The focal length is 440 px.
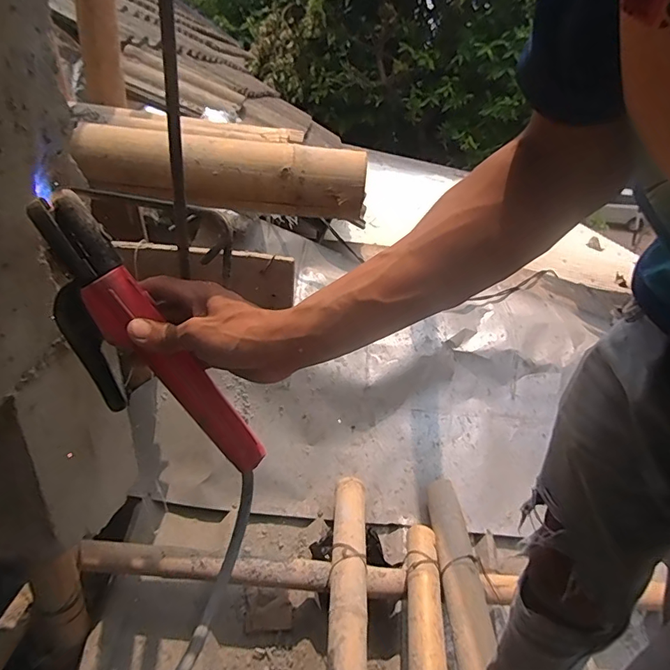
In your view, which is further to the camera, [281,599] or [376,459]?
[376,459]

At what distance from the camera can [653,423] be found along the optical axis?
400 mm

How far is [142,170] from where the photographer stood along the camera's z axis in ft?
2.104

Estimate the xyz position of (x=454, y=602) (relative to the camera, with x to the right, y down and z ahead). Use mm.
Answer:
(277, 624, 1036)

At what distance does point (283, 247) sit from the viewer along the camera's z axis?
1.479 m

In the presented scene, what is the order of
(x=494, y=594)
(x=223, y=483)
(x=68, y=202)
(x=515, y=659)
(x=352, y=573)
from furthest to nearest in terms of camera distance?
(x=223, y=483)
(x=494, y=594)
(x=352, y=573)
(x=515, y=659)
(x=68, y=202)

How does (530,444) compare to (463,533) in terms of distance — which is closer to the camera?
(463,533)

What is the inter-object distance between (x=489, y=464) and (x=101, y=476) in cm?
125.5

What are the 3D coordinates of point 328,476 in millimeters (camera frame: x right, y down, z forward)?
(-19, 443, 1393)

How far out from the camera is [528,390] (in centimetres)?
150.8

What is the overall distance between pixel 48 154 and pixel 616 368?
54.1 cm

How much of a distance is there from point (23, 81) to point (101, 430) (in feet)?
1.083

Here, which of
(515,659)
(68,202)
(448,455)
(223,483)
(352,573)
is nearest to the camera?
(68,202)

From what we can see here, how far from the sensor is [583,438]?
483 millimetres

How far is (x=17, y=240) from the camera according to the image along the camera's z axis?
1.046ft

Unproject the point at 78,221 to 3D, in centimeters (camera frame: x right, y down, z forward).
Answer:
(-18.4, -8.1, 31.8)

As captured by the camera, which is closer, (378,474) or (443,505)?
(443,505)

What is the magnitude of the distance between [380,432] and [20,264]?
124.1 centimetres

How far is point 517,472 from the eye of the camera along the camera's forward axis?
145.9 cm

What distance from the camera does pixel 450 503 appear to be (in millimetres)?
1273

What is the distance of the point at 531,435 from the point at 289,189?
123.3 centimetres

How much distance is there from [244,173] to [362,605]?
921 mm

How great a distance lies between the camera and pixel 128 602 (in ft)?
3.828
